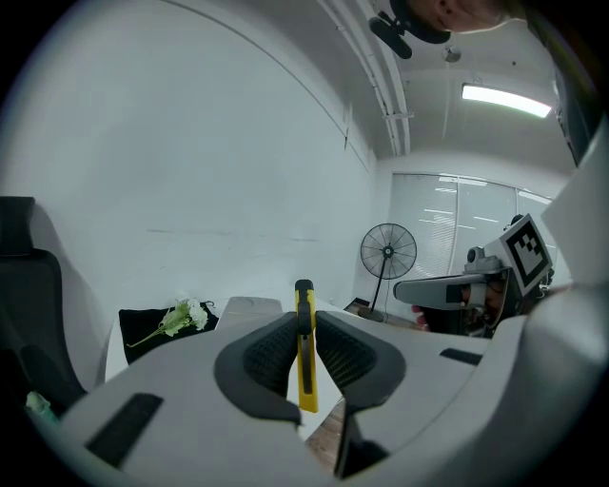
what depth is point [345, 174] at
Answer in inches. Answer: Approximately 52.3 in
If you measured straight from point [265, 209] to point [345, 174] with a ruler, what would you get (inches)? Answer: Approximately 39.7 in
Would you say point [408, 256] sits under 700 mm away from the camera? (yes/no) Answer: No
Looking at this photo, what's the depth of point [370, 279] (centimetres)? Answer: Approximately 218.9 cm
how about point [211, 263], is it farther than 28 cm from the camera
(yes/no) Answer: Yes
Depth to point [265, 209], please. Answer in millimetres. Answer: Approximately 709 mm
